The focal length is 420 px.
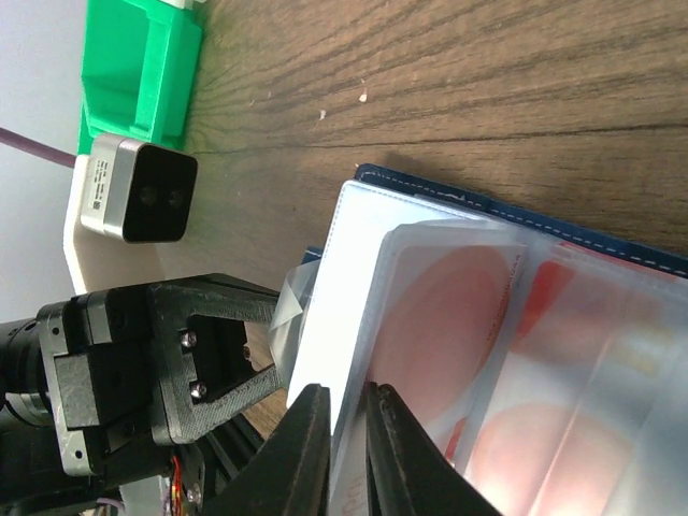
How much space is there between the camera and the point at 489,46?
136mm

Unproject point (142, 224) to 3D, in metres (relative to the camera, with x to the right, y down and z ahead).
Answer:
(-0.083, -0.014, 0.174)

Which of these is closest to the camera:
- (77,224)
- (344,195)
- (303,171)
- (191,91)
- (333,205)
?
(344,195)

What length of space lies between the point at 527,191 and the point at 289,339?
9.7 cm

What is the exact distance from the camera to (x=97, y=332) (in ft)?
0.494

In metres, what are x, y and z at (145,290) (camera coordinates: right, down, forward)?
(-0.079, 0.013, 0.169)

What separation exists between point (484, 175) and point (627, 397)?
0.244 feet

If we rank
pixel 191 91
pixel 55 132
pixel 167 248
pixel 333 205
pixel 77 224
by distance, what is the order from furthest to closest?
pixel 55 132 > pixel 167 248 > pixel 191 91 > pixel 333 205 > pixel 77 224

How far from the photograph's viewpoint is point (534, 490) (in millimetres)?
115

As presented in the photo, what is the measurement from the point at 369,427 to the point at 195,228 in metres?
0.343

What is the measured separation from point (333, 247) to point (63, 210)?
58.9cm

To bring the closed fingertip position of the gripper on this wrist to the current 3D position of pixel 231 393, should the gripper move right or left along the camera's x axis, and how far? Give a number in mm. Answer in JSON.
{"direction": "left", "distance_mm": 46}

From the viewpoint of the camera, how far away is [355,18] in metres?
0.194

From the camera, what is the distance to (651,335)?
0.094 m

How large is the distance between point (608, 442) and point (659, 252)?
47mm

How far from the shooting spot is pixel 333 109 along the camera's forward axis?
0.207 m

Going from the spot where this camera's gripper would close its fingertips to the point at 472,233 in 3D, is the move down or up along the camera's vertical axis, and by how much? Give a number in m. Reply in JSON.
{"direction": "up", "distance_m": 0.040}

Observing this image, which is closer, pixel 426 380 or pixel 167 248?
pixel 426 380

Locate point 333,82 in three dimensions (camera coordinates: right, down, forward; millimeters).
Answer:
(-4, -87, 208)

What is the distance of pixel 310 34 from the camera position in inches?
8.92

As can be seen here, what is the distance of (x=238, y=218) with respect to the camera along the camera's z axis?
304 mm

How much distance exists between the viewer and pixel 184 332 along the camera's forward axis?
0.551 ft

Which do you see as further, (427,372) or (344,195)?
(344,195)

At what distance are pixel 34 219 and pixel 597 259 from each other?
67.4cm

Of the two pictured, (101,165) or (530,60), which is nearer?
(530,60)

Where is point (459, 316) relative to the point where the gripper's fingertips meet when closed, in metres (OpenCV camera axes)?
(0.029, -0.019, 0.013)

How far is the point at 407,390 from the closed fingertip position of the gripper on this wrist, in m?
0.016
